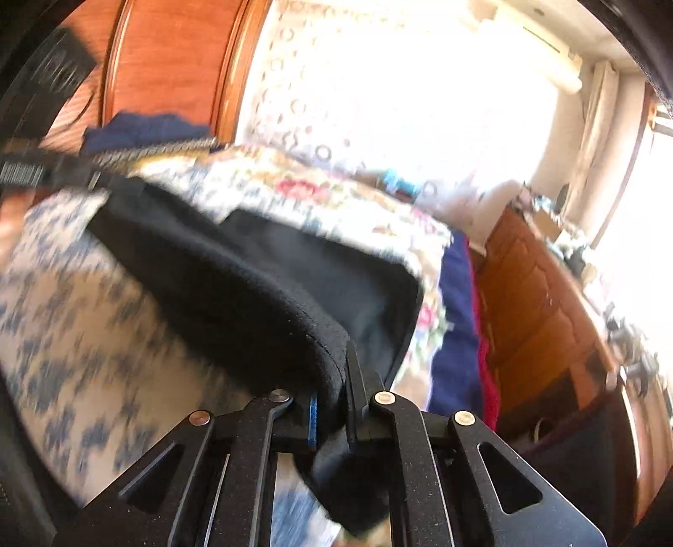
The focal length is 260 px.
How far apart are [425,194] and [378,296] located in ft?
6.35

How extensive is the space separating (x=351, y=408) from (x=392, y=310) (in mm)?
190

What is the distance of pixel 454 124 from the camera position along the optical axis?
5.010ft

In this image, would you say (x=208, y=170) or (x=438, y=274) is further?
(x=438, y=274)

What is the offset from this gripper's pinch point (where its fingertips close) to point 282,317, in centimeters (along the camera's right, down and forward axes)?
(-2.0, -2.1, -2.6)

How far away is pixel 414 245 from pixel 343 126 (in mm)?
1352

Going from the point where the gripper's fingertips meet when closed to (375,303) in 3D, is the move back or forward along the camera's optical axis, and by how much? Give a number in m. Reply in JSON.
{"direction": "forward", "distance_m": 0.125}

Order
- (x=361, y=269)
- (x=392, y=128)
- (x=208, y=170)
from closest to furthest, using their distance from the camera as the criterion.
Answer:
(x=361, y=269)
(x=208, y=170)
(x=392, y=128)

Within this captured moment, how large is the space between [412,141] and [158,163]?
184.6 cm

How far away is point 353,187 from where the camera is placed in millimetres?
1353

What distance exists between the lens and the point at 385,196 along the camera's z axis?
1.38 m

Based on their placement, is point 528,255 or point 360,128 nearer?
point 528,255

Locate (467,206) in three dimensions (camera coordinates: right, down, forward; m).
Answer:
(1.120, -0.584, 1.829)

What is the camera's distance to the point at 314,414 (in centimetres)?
7.2

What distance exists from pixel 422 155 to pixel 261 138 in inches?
56.13

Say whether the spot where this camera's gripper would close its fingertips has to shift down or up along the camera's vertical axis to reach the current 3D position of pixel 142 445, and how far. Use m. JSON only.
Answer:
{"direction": "down", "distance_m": 0.076}

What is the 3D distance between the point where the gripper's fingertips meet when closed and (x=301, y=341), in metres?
0.04

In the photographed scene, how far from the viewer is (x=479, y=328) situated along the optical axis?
754 millimetres

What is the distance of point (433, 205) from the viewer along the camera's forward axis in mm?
1933

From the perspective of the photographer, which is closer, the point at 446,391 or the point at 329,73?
the point at 446,391

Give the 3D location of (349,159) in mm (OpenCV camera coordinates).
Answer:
(161, -984, 1977)

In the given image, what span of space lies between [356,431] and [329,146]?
87.18 inches

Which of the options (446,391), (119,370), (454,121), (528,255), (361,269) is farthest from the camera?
(454,121)

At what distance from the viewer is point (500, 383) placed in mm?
1046

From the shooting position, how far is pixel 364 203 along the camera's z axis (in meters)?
1.24

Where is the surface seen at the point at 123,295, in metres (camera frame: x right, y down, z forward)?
(-0.212, 0.017, 0.203)

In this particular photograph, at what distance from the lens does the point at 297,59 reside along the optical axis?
155.8cm
